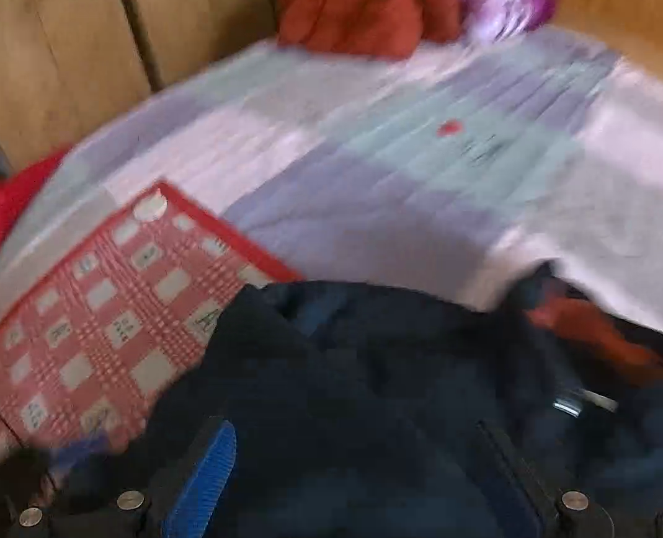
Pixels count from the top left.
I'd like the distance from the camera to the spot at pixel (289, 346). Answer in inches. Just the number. 10.3
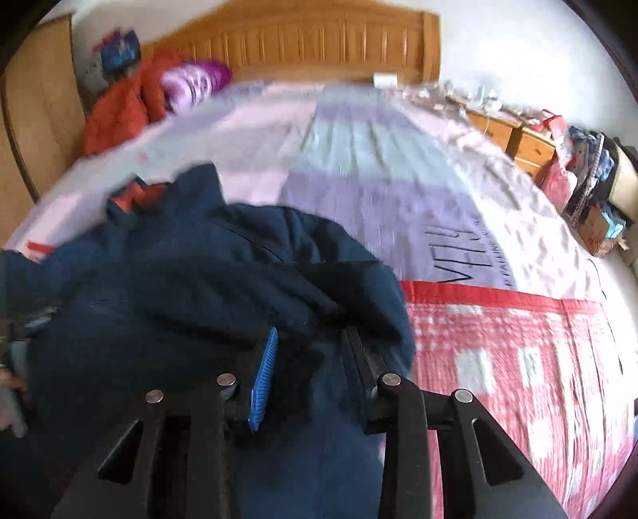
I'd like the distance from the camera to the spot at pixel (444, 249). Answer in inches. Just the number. 9.8
